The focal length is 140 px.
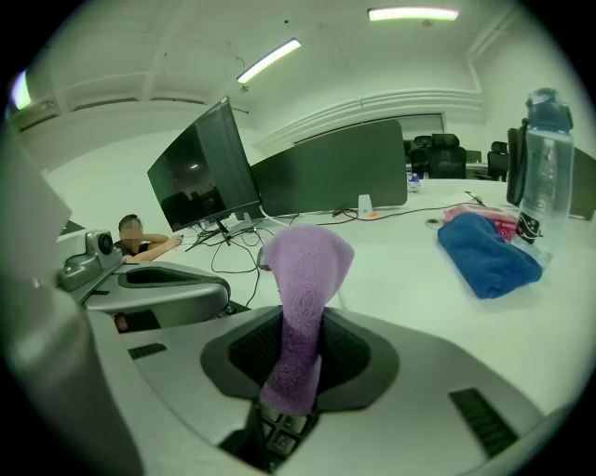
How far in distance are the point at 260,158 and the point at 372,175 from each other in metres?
4.040

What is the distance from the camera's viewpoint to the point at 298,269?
0.104 metres

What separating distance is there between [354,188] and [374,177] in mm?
70

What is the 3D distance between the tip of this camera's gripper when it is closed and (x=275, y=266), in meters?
0.034

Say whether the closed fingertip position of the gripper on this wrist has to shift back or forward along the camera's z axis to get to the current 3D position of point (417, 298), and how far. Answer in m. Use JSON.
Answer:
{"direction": "forward", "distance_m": 0.025}

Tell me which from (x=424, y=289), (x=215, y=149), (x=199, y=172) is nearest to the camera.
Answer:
(x=424, y=289)

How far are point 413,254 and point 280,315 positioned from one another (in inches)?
9.15

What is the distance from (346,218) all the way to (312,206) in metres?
0.143

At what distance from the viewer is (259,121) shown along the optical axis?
10.014ft

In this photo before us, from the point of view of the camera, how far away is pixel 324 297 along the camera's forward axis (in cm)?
10.0

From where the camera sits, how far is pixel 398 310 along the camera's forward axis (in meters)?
0.130

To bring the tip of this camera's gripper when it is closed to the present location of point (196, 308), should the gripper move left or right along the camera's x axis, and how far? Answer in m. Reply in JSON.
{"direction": "left", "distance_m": 0.064}

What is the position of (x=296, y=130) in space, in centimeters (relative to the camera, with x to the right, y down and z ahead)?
(-10.2, -250.3, 279.6)

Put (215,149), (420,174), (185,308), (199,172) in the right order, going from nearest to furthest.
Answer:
1. (185,308)
2. (215,149)
3. (199,172)
4. (420,174)

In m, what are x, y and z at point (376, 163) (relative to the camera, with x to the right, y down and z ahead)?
(0.209, -0.208, 0.335)

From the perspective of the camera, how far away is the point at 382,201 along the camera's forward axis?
1.255 feet

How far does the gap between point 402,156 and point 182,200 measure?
0.828 metres

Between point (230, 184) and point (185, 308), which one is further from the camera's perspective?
point (230, 184)

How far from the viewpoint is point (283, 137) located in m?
3.010

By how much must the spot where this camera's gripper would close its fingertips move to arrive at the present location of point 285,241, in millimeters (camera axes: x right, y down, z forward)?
(-6, -51, 9)

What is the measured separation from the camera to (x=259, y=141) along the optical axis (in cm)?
317.0

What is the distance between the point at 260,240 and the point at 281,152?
0.312 metres

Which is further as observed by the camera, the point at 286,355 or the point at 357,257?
the point at 357,257

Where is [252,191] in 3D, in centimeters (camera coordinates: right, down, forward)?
(-15.5, -15.0, 42.9)

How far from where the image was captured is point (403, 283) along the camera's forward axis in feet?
0.525

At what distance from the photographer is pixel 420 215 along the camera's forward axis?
31.2 centimetres

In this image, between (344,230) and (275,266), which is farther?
(344,230)
